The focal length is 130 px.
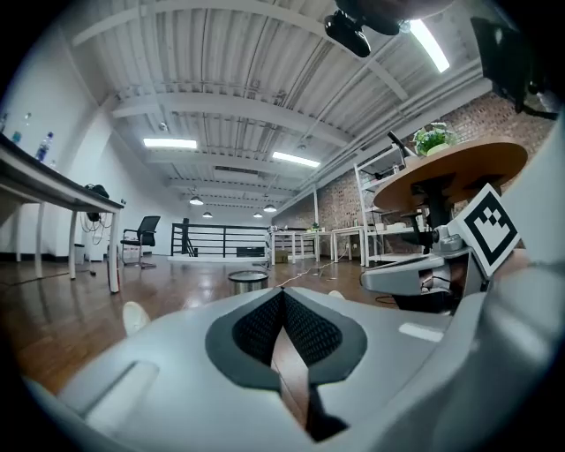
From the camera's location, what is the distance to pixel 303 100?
1953 millimetres

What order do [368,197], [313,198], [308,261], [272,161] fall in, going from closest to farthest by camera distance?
[368,197]
[308,261]
[272,161]
[313,198]

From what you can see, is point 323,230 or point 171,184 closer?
point 323,230

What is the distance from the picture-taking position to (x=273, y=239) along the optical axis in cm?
297.3

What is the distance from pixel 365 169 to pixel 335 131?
107.6 centimetres

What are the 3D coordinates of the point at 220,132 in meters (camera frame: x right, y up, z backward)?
(-1.457, 2.153, -2.666)

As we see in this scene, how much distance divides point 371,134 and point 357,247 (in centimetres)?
263.9

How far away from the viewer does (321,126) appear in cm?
237.1

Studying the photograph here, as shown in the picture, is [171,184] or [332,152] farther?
[171,184]

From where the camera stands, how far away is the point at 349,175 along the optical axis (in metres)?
3.331

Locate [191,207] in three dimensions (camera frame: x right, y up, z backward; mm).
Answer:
(-4559, 761, -5981)

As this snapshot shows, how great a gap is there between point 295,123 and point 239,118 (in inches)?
47.10

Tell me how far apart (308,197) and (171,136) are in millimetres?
4895

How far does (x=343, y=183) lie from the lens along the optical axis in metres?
3.527

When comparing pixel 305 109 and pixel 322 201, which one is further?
pixel 322 201

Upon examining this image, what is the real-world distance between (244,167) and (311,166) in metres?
2.136

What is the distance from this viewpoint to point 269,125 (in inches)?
101.54

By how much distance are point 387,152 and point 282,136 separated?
233.1 cm

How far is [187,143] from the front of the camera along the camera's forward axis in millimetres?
2093

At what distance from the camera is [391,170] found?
2.085 metres

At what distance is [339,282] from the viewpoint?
4.567 feet

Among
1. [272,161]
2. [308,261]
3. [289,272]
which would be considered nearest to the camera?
[289,272]

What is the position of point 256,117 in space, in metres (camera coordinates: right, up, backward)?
(-0.450, 1.904, -2.026)
